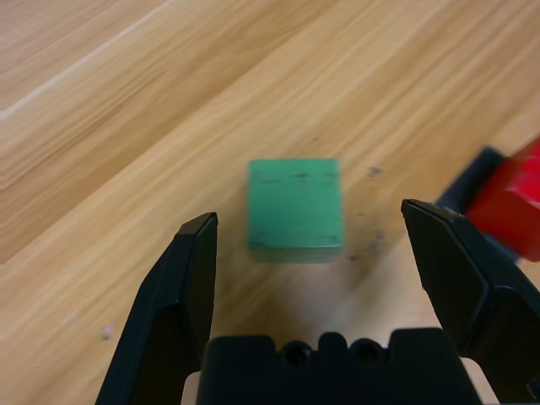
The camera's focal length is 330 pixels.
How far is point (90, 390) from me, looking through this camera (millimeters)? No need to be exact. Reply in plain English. Looks like 156 mm.
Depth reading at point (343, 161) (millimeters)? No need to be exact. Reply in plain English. Depth: 200 mm.
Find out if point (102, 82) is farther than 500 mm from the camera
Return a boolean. false
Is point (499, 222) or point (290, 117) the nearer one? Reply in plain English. Point (499, 222).
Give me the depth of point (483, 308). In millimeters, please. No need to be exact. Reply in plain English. It's about 77 mm away.
